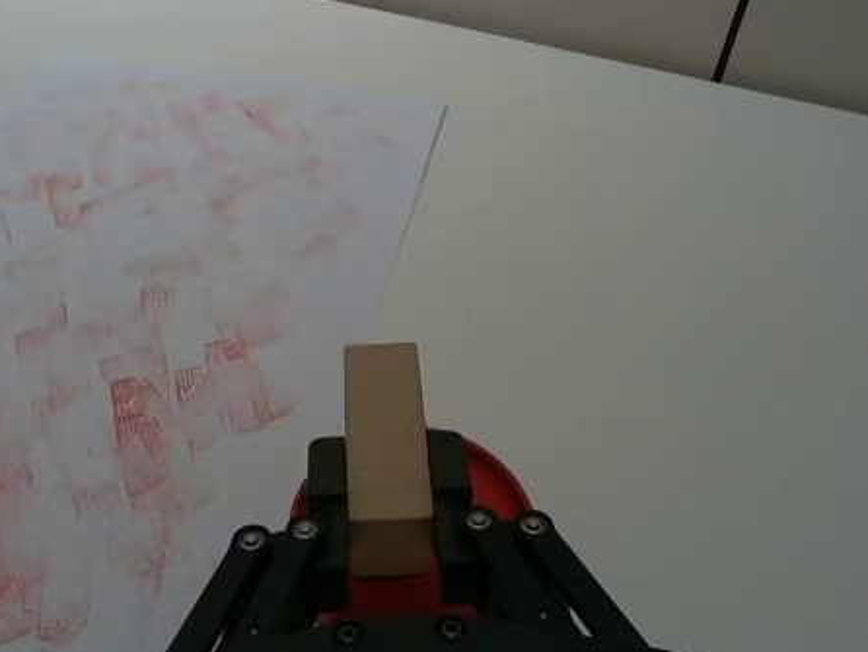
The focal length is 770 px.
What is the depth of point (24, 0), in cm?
45.5
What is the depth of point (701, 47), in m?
0.402
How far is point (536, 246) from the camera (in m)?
0.297
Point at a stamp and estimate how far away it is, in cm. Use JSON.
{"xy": [388, 458], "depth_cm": 16.3}
